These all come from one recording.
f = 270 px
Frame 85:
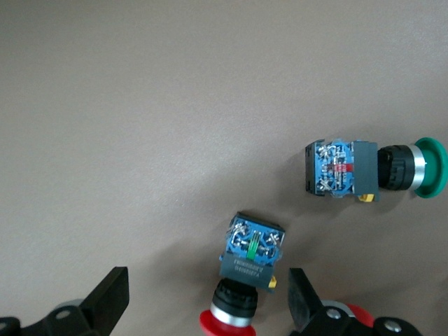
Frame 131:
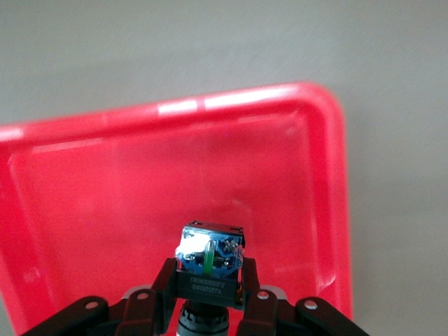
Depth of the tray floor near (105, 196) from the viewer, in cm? 26.6 centimeters.
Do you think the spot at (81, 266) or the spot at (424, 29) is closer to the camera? The spot at (424, 29).
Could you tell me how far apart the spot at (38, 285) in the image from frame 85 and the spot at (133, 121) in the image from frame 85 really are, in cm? 14.7 centimeters.
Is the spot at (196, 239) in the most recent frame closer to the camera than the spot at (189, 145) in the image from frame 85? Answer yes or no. Yes.
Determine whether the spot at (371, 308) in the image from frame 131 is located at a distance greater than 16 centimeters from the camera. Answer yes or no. Yes.
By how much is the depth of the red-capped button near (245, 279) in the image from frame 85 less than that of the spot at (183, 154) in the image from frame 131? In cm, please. 8.7 centimeters.
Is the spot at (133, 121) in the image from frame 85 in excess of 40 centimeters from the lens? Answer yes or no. No.
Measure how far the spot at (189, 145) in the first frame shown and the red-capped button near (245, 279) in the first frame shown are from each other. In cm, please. 10.0 centimeters.
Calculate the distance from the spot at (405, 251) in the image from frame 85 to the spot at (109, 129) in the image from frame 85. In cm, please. 23.4 centimeters.
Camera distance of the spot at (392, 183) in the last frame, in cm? 26.2 centimeters.
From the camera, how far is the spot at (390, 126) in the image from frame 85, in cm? 19.3 centimeters.
